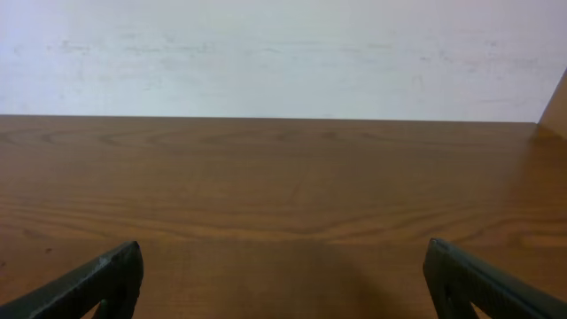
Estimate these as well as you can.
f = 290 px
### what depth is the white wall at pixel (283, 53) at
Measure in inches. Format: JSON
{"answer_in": 20.8}

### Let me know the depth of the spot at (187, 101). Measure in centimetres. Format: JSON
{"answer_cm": 58.6}

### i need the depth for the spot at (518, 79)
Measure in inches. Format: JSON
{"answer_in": 21.1}

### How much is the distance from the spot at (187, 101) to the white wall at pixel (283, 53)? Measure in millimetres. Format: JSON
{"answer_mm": 218}

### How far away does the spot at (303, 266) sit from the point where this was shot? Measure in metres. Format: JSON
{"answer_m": 0.293}

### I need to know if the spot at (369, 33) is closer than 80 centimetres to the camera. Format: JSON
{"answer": true}

